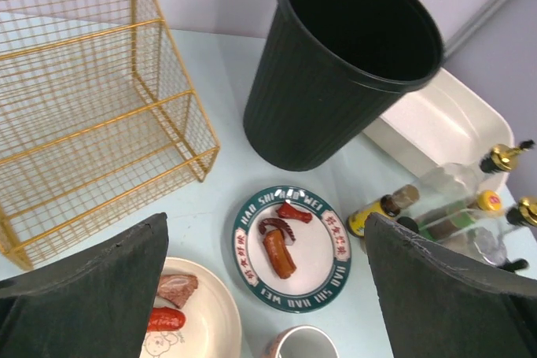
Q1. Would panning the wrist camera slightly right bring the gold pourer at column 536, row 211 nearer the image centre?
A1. Yes

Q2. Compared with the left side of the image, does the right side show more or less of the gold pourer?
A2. More

